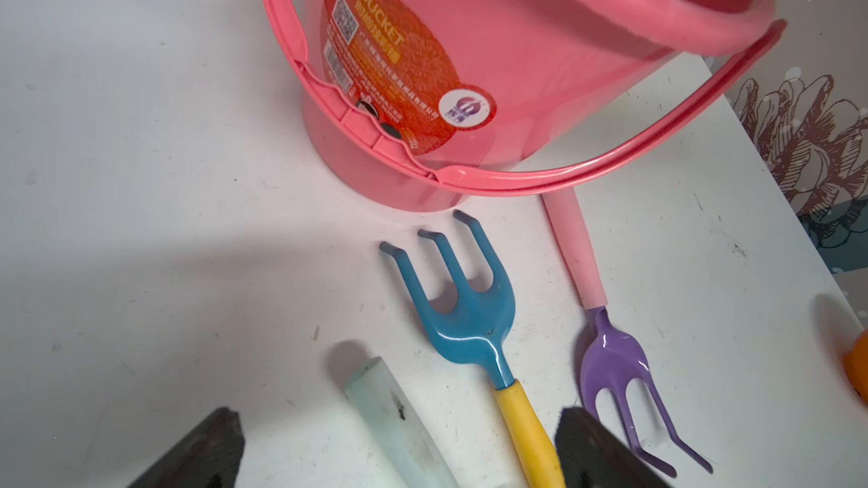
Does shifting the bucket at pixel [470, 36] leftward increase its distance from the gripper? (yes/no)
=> No
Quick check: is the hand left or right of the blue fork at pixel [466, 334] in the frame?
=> left
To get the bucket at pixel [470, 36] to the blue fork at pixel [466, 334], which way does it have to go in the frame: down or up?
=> down
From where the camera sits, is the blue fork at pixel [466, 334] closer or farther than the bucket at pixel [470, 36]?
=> farther
